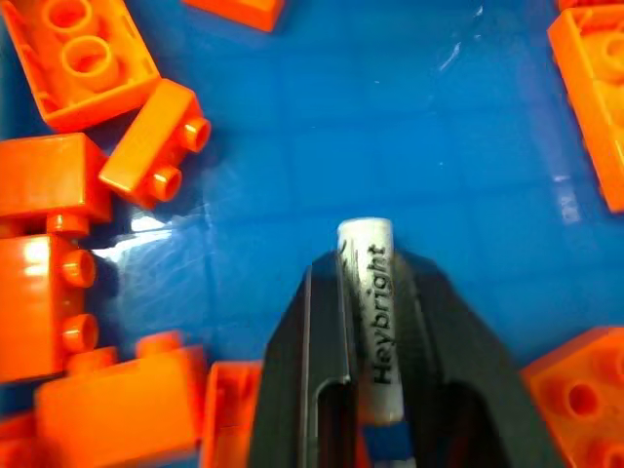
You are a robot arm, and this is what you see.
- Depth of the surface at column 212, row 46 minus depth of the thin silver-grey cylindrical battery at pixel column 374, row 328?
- about 3.1 cm
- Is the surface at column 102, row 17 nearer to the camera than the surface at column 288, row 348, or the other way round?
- the surface at column 288, row 348
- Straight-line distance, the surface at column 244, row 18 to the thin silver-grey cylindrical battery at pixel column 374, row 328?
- about 10.0 cm
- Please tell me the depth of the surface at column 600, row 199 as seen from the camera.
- about 11.9 cm
